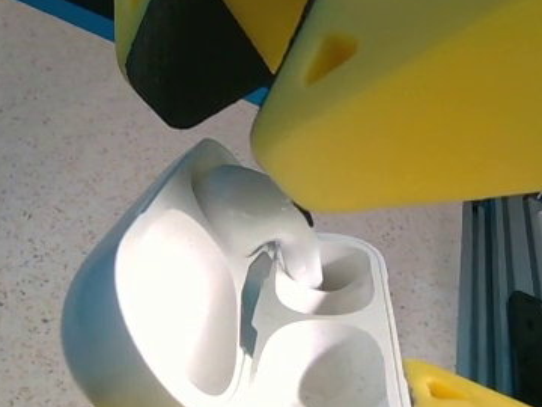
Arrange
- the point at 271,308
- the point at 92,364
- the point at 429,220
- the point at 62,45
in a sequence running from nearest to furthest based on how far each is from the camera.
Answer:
the point at 92,364
the point at 271,308
the point at 429,220
the point at 62,45

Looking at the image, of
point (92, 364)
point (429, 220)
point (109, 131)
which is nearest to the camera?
point (92, 364)

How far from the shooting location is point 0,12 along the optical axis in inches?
27.36

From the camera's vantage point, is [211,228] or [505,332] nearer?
[211,228]

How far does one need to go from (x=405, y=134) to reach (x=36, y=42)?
2.256 feet

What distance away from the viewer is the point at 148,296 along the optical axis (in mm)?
66

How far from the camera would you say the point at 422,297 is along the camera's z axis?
0.525 metres

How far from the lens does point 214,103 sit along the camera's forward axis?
0.096 m

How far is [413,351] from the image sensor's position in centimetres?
46.9

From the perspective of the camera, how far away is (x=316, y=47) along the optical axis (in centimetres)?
6.0

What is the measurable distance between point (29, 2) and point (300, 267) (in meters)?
0.796

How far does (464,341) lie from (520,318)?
70 mm

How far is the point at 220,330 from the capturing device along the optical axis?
0.075 m

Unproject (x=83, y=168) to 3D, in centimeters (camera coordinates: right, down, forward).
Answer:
(-16.4, -3.2, 52.5)

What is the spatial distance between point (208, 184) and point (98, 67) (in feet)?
2.062

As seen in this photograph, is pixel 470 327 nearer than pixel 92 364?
No

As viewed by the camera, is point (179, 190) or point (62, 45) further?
point (62, 45)

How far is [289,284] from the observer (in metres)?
0.091

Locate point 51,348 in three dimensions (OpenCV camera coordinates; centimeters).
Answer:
(-13.9, 9.2, 38.3)

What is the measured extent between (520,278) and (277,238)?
57.1cm

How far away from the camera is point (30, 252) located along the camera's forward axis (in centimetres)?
43.6

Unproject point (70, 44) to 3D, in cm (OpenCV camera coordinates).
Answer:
(-23.2, -18.4, 68.4)
